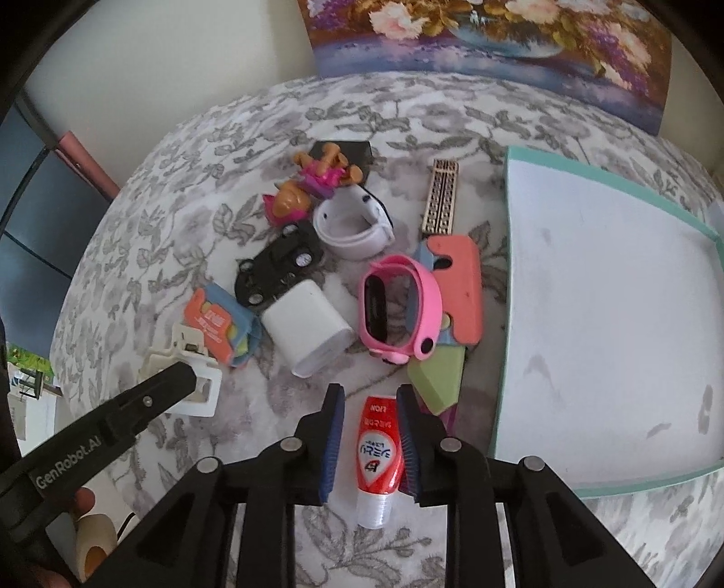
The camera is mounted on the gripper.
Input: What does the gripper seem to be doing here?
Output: It seems to be reaching for or about to pick up an item from the cluttered table.
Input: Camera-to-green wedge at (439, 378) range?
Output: About 5.2 inches.
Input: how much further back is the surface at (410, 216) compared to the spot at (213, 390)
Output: 1.8 inches farther.
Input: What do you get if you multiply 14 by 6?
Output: Multiplying 14 by 6 gives 84.
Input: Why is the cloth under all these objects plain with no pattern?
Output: It isn't plain; it has a grey floral pattern.
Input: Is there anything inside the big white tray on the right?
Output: No, the tray looks empty.
